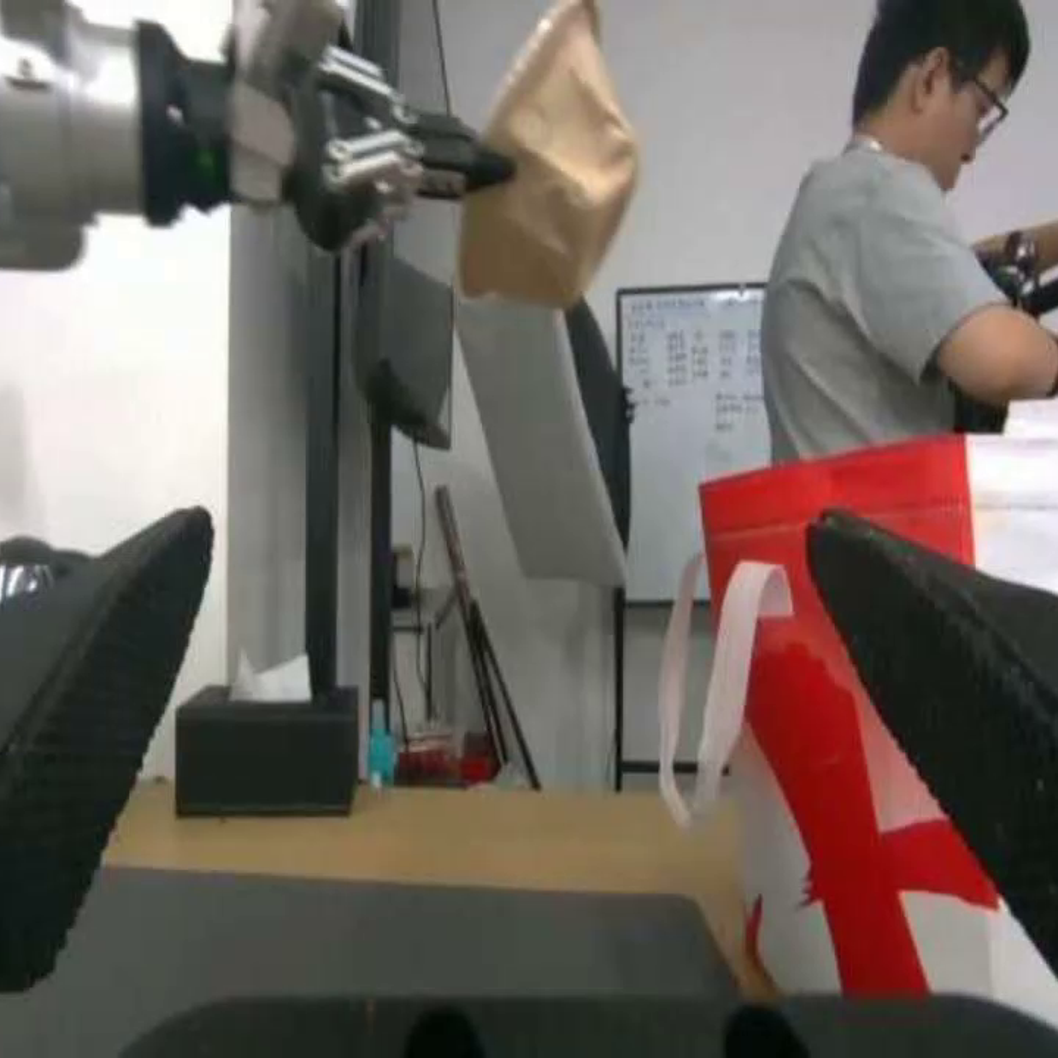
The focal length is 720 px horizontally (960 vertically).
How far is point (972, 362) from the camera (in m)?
0.942
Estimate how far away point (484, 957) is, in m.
0.554
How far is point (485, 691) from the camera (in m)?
3.024
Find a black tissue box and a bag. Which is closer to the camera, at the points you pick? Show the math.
Black tissue box: pixel (253, 758), depth ≈ 81.7 cm
Bag: pixel (870, 901), depth ≈ 34.6 cm
Comparison: 34.6 < 81.7
Closer: bag
